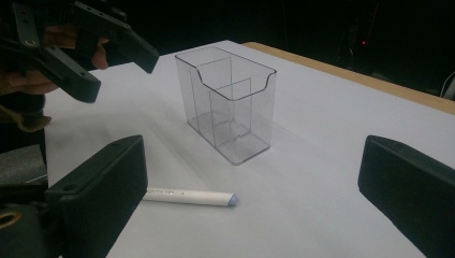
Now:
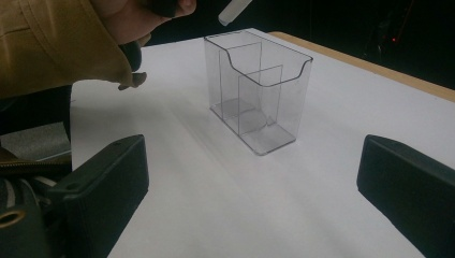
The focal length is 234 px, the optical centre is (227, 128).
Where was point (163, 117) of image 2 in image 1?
[141, 134]
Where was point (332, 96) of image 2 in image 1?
[303, 102]
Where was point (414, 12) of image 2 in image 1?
[379, 17]
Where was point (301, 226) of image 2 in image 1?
[275, 230]
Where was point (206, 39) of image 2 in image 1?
[176, 56]
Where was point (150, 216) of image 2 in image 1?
[130, 234]
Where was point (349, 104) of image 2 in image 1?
[319, 109]
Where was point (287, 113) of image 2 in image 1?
[258, 123]
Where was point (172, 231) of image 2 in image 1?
[151, 247]
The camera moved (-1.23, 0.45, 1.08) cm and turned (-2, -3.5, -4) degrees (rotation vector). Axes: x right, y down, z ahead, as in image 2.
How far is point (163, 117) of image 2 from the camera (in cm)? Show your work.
In image 1: (141, 134)
Lens distortion: small
Corrected for the turn = (141, 134) rotated by (2, 3.5, 4) degrees = (157, 120)
Parallax in x = 157 - 163 = -6 px, too small to triangulate
Depth: about 32.7 cm
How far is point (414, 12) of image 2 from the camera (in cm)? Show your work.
In image 1: (379, 17)
Lens distortion: small
Corrected for the turn = (379, 17) rotated by (2, 3.5, 4) degrees = (411, 14)
Parallax in x = 411 - 414 = -3 px, too small to triangulate
Depth: about 175.6 cm
